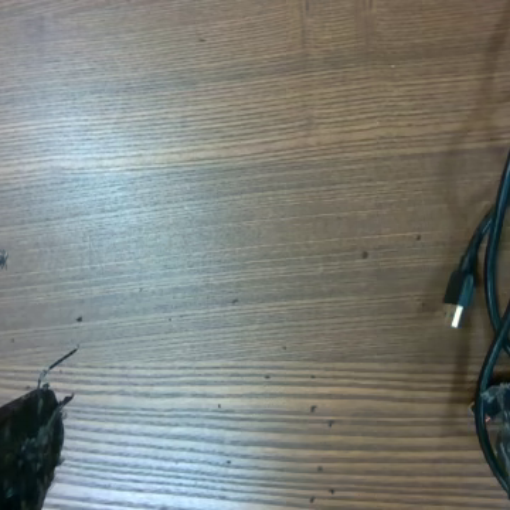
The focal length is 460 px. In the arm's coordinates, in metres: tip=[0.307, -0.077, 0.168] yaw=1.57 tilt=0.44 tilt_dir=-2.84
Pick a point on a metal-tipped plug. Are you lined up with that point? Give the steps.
Metal-tipped plug: pixel (458, 301)
Spot straight below the gripper: (326, 303)
Error right in the image ≈ 0.073 m
Error up in the image ≈ 0.005 m
Image right, in the arm's axes = (cos(yaw), sin(yaw)) = (cos(1.57), sin(1.57)) = (0.001, 1.000)
Image up, in the arm's axes = (-sin(yaw), cos(yaw)) = (-1.000, 0.001)
Move = error right × image right + error up × image up = 0.073 × (0.001, 1.000) + 0.005 × (-1.000, 0.001) = (-0.005, 0.073) m
New position = tip + move = (0.307, -0.077) + (-0.005, 0.073) = (0.302, -0.004) m
Distance to move = √((-0.005)² + 0.073²) = 0.073 m
Lined up (within 0.02 m)? 0.073 ≥ 0.02, so no
